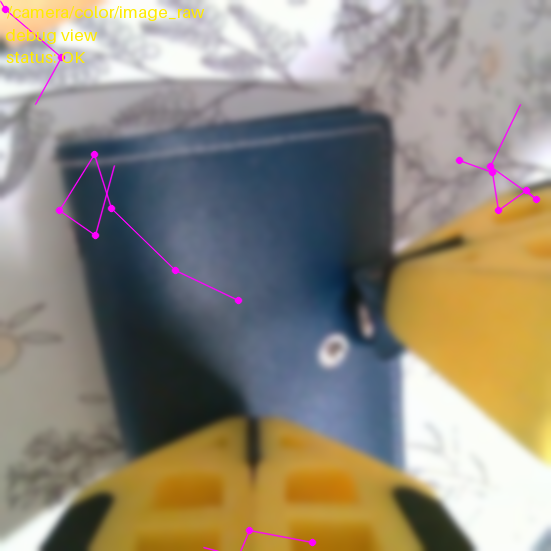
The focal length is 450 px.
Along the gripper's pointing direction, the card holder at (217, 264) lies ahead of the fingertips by 0.6 centimeters.
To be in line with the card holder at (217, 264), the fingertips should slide 0.7 centimeters left.
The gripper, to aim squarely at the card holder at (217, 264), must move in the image up.
